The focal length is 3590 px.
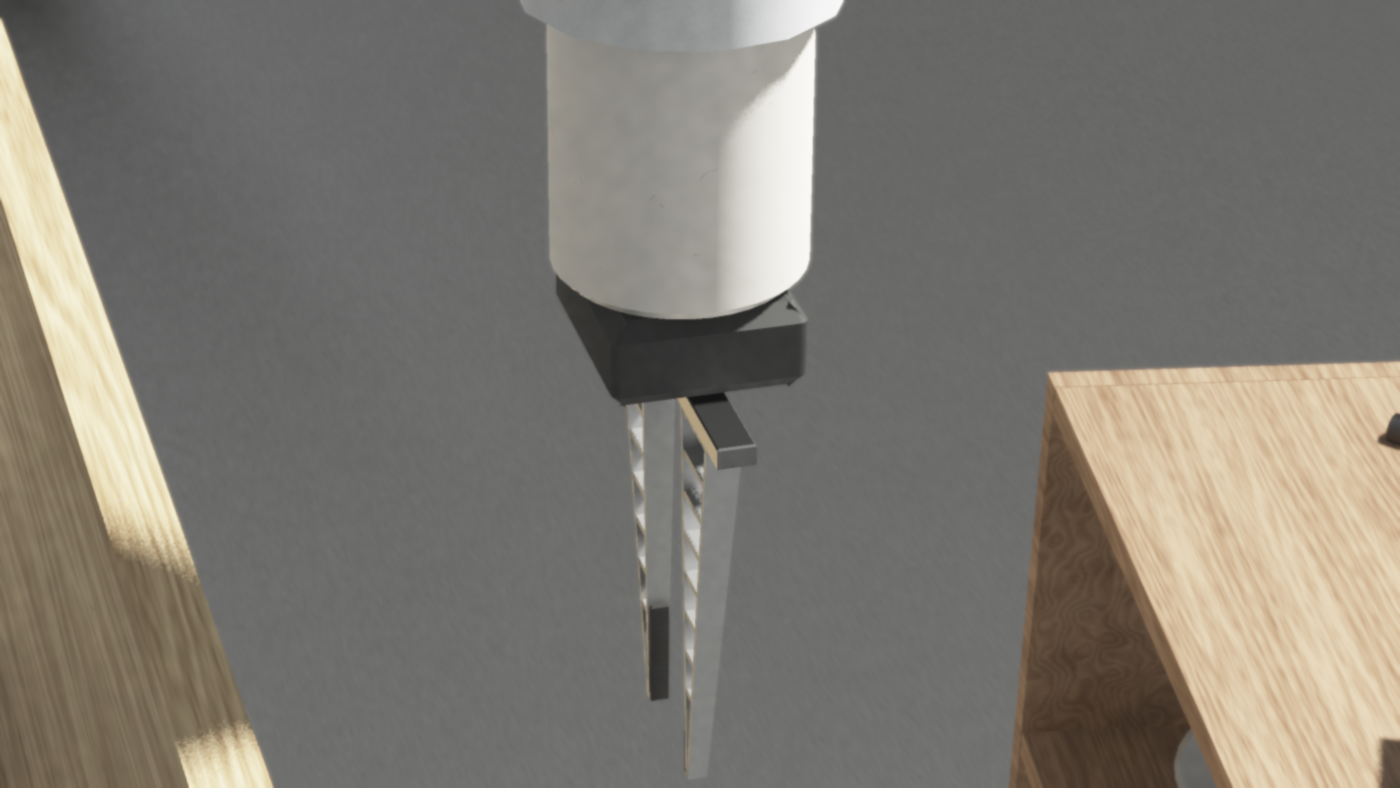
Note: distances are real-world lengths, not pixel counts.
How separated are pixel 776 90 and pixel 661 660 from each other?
19.8cm

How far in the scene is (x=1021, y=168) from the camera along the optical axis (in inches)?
151.96

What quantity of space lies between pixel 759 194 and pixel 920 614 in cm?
220.5

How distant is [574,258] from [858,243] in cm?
279.8

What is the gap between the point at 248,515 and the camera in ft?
10.398

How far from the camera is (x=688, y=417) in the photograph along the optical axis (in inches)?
35.88

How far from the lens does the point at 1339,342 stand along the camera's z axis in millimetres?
3534

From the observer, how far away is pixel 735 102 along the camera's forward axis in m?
0.866

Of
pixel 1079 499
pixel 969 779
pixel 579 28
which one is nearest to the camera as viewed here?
pixel 579 28

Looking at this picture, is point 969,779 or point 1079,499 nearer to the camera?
point 1079,499

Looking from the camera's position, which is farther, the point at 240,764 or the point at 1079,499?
the point at 1079,499

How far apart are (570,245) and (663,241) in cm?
2.8

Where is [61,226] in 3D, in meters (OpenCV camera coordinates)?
(-0.207, -0.054, 1.164)

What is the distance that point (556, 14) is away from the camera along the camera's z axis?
2.814 feet

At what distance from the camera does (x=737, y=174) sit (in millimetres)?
876

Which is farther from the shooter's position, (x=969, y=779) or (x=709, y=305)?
(x=969, y=779)

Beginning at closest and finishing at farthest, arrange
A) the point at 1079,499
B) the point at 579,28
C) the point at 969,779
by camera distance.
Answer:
the point at 579,28
the point at 1079,499
the point at 969,779

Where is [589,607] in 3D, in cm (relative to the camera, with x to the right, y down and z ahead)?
(-9.4, 18.2, 305.7)

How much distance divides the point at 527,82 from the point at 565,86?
3148 millimetres

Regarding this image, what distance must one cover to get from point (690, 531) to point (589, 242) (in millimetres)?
90

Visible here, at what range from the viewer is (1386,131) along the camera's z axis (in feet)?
13.056

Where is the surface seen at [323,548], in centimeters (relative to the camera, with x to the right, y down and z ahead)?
(-32.8, 13.5, 312.5)

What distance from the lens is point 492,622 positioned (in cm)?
303.1
